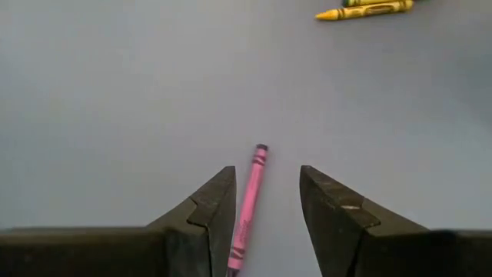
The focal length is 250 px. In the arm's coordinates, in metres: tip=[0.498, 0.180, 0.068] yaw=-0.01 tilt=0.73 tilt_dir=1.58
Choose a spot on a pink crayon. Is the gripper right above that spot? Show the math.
Pink crayon: pixel (250, 201)
Where the gripper would land: (262, 200)
Offset right in the picture: about -0.008 m
Offset up in the picture: about -0.002 m
Picture right, in the arm's axes = (cos(yaw), sin(yaw)) = (cos(-0.01), sin(-0.01)) = (1.000, -0.010)
Picture up, in the arm's axes = (-sin(yaw), cos(yaw)) = (0.010, 1.000)
Move = offset right * picture right + offset up * picture up = -0.008 * (1.000, -0.010) + (-0.002) * (0.010, 1.000) = (-0.008, -0.002) m
Goal = tip + move = (0.498, 0.180) + (-0.008, -0.002) = (0.490, 0.178) m
Length of the move = sqrt((-0.008)^2 + (-0.002)^2) = 0.008 m
Lined up (within 0.02 m)? 0.008 < 0.02, so yes
